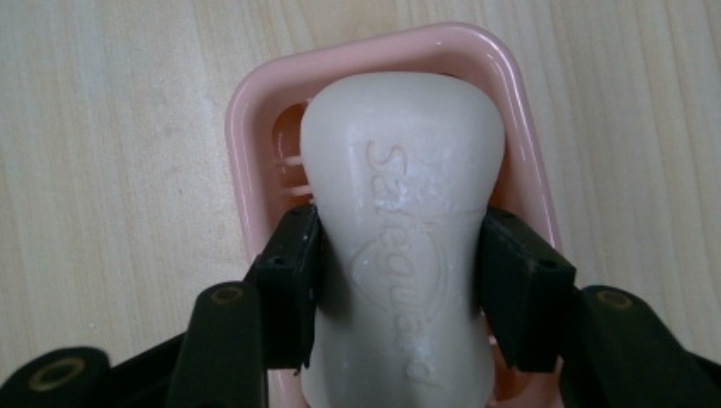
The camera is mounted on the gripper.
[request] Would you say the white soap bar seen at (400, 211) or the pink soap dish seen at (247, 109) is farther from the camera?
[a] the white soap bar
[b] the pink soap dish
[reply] b
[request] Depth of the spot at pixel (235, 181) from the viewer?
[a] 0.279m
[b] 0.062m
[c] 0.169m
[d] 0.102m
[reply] d
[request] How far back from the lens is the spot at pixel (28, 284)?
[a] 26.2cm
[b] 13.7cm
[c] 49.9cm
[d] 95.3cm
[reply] b
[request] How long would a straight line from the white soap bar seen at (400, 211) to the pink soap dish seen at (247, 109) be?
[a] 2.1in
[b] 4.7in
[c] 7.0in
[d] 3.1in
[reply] a
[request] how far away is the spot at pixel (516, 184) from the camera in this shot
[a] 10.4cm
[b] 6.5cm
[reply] a
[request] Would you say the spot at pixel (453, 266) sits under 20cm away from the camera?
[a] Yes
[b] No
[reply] a
